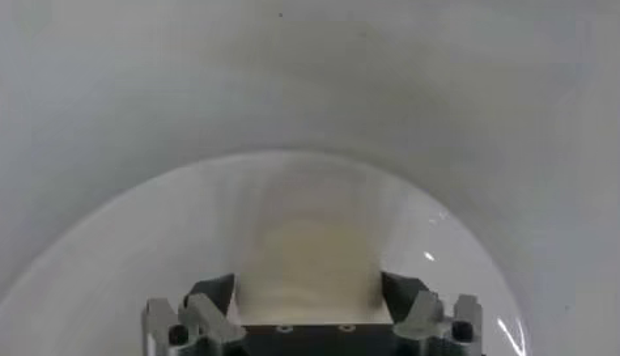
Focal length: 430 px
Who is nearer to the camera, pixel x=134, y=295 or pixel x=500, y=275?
pixel x=134, y=295
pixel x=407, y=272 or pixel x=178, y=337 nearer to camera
pixel x=178, y=337
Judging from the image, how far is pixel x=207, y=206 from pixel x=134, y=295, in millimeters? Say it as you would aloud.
fifty-seven millimetres
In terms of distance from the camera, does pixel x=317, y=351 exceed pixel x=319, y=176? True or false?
false
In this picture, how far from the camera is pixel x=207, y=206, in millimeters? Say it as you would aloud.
two hundred fourteen millimetres
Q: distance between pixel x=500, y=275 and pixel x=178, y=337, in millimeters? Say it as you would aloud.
one hundred ninety-five millimetres
